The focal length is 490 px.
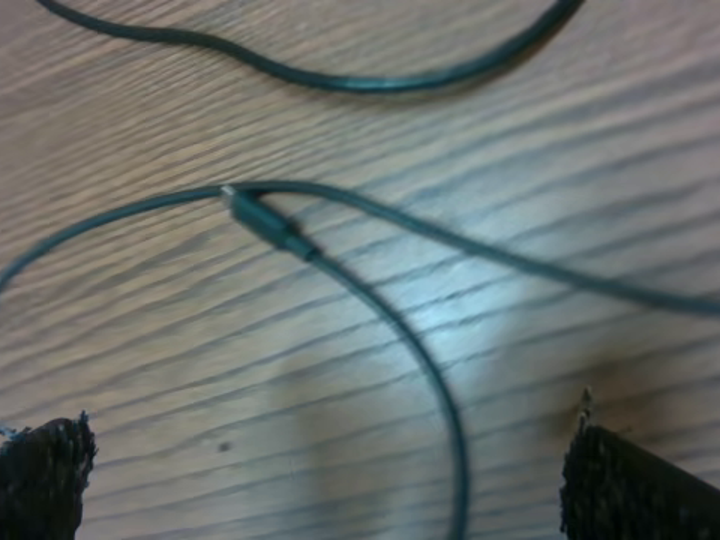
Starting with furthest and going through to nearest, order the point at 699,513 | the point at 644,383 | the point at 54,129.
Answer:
1. the point at 54,129
2. the point at 644,383
3. the point at 699,513

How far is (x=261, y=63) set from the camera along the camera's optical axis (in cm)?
17.3

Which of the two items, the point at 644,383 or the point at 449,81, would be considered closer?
the point at 644,383

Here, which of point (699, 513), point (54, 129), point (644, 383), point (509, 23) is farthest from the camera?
point (54, 129)

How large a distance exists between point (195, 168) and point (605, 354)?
0.487ft

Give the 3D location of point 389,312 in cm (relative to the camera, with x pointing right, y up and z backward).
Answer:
(0.9, -1.3, -15.2)

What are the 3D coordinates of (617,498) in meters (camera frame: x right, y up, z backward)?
(0.043, -0.038, -0.083)

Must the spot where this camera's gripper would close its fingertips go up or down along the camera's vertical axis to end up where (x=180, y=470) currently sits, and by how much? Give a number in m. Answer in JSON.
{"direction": "down", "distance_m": 0.035}

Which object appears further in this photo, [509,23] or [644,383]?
[509,23]

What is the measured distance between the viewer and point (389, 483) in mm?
146

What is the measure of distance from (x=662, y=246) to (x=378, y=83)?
9.6cm

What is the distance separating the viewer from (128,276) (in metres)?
0.182

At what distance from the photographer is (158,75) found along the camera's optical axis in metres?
0.190

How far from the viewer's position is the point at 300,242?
163 millimetres

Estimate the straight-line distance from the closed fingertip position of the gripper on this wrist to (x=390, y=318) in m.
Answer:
0.062

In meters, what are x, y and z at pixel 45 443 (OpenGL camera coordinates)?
(-0.052, -0.029, -0.077)

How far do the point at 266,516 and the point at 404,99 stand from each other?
0.143 metres

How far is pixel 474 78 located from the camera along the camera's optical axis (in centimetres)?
15.4

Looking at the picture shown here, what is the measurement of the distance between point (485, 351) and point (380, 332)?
1.25 inches

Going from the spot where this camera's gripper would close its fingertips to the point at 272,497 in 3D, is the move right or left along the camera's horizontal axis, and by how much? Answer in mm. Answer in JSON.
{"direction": "left", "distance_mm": 23}

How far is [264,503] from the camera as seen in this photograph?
15.6 cm

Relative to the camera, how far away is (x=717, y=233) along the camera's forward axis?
13.1cm

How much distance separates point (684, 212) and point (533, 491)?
0.086 meters

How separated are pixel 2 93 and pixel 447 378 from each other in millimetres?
234

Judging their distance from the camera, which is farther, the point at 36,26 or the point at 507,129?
the point at 36,26

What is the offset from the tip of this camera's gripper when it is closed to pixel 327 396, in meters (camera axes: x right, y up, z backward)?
(-0.005, -0.006, -0.060)

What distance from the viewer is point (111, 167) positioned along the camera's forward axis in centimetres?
19.1
